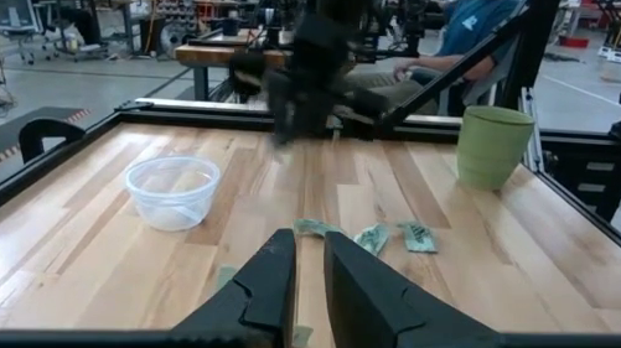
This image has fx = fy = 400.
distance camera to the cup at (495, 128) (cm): 52.4
